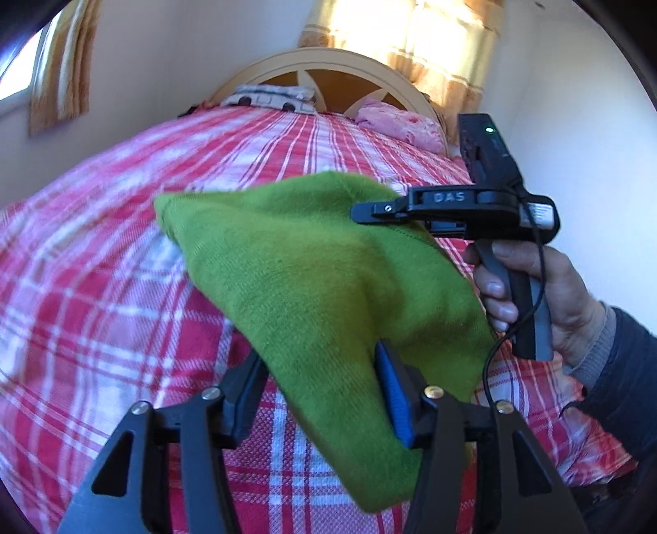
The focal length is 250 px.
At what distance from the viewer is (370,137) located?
100.9 centimetres

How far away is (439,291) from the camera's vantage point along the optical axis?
15.4cm

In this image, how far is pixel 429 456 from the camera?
49mm

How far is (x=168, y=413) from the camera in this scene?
0.07 m

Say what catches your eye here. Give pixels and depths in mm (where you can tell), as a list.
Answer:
- pink cloth [398,121]: 1245 mm
- red plaid bed [102,287]
- wooden headboard [320,66]: 1272 mm
- small green knitted garment [311,270]

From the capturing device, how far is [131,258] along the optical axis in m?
0.18

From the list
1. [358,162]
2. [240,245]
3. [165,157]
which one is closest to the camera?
[240,245]

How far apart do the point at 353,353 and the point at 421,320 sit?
0.07 metres

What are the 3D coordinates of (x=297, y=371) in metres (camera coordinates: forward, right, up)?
(0.091, -0.009, -0.035)

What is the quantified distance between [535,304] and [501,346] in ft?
0.21

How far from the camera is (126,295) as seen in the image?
15.5 centimetres

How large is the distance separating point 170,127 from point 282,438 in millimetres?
918

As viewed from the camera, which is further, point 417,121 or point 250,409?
point 417,121

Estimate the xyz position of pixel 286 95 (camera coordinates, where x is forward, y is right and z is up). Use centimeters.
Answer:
(121.7, -20.9, 111.4)

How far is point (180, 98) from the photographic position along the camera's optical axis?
4.366 ft

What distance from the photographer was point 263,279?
0.366ft

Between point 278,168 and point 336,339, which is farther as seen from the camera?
point 278,168

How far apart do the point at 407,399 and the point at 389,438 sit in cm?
1.9
